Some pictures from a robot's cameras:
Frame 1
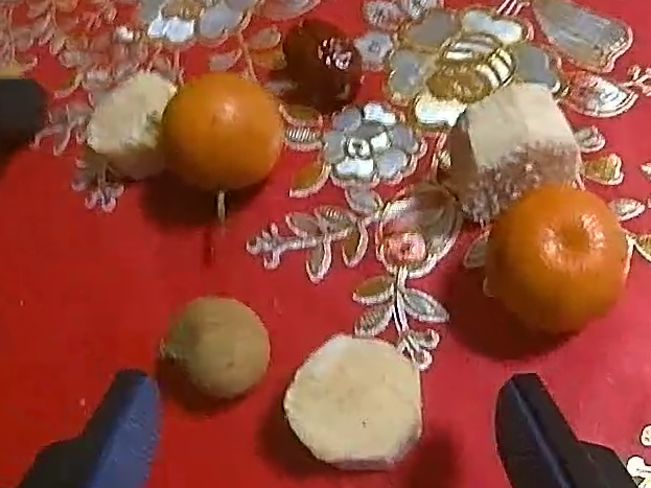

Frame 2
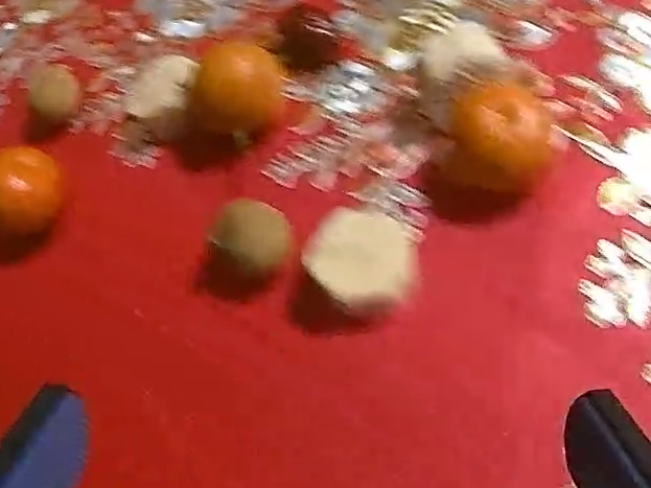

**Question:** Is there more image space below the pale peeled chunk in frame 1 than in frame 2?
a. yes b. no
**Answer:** b

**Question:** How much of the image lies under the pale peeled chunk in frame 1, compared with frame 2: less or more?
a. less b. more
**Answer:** a

